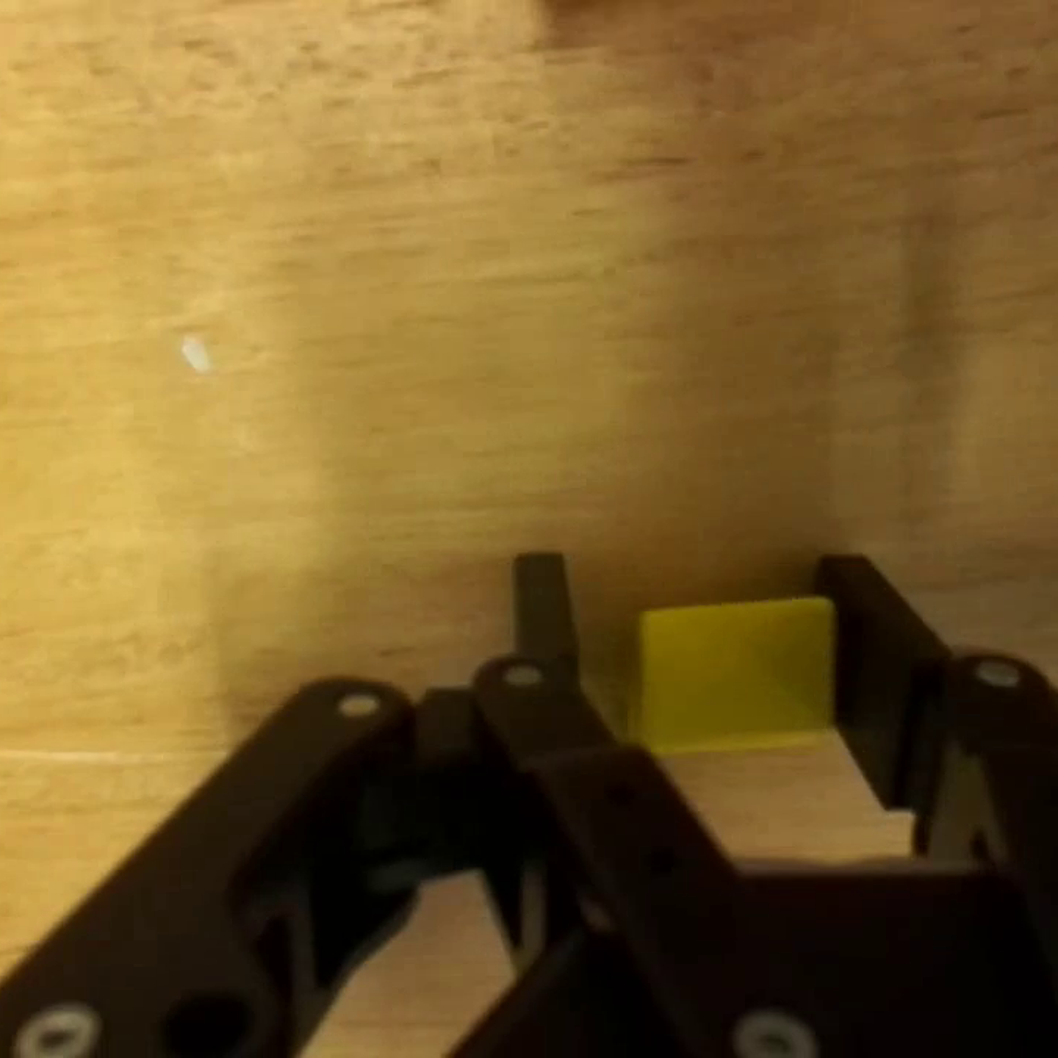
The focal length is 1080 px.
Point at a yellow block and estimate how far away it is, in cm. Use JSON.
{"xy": [741, 656], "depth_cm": 15.3}
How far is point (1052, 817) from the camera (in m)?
0.094
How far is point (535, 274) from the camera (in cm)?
15.4
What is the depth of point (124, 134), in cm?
14.8
